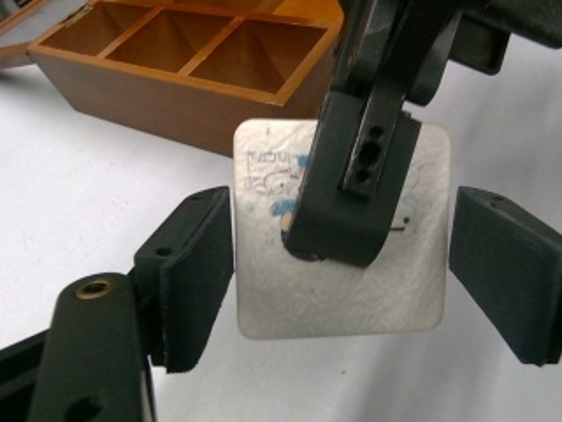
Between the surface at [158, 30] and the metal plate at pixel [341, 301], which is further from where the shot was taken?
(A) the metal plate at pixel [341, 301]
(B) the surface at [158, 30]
B
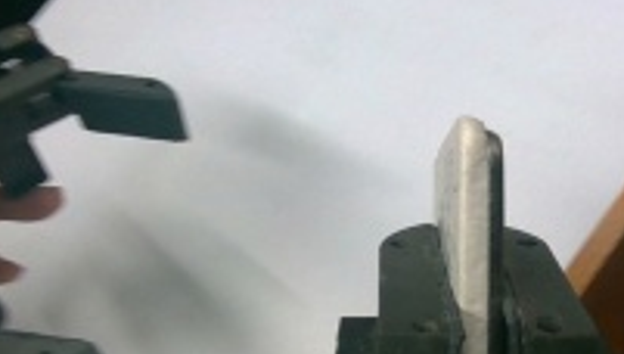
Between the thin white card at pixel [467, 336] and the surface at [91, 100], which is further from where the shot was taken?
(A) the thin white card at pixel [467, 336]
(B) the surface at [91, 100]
B
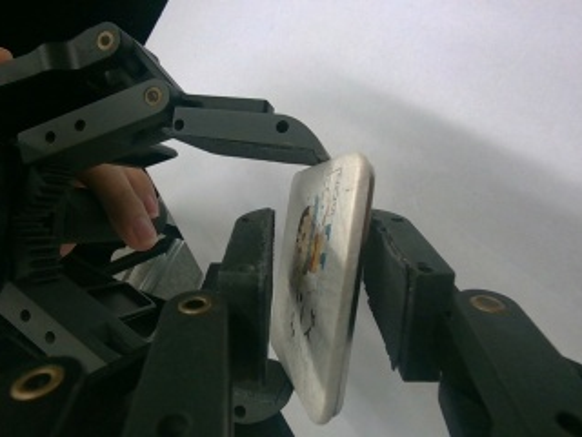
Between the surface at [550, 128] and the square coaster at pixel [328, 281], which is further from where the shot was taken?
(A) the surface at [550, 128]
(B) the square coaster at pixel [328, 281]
A
